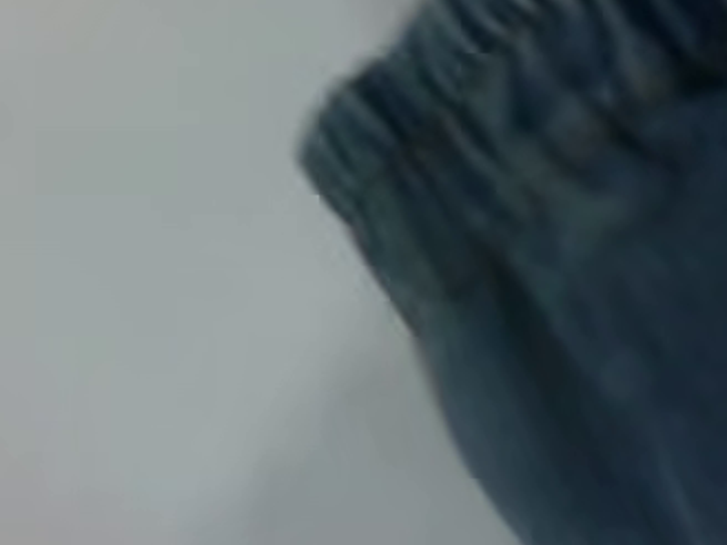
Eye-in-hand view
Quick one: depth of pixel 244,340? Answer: 311 millimeters
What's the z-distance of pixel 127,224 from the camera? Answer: 338 millimeters
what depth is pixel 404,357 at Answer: 285 millimeters
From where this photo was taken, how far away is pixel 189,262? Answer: 324 millimeters
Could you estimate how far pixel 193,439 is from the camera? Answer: 316 millimeters
